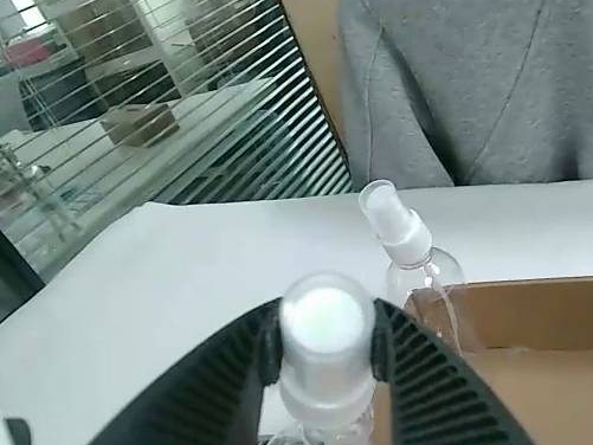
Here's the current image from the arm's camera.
Prompt: Find the distance between pixel [470, 63] and the camera. Roughly is fine.
Response: About 395 millimetres from the camera.

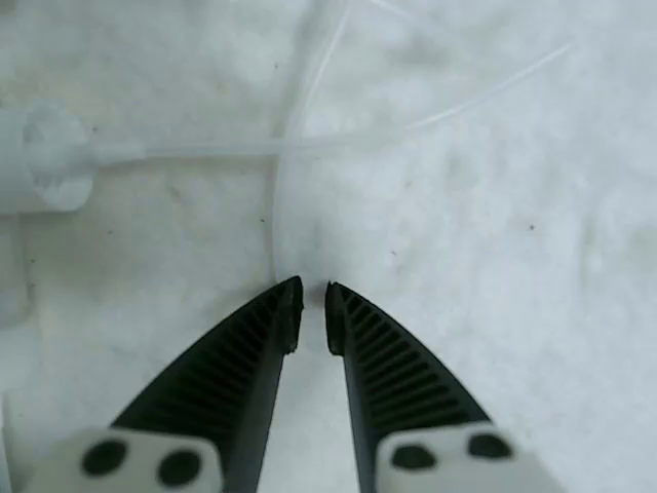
Prompt: Find the distance between pixel [24, 421] and the camera. Roughly is fine.
Response: About 142 millimetres from the camera.

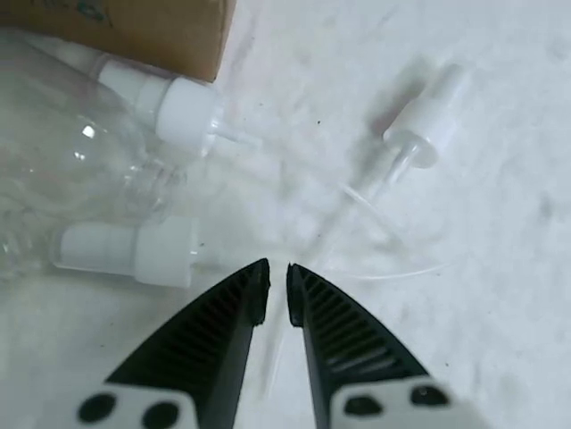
Prompt: Find the distance between pixel [425, 178] and the camera. Roughly is fine.
Response: About 169 millimetres from the camera.

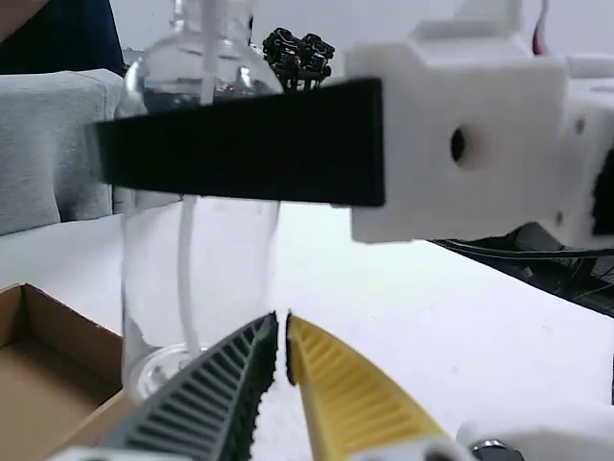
Prompt: Find the distance between pixel [207, 176] and the camera. Roughly is fine.
Response: About 87 millimetres from the camera.

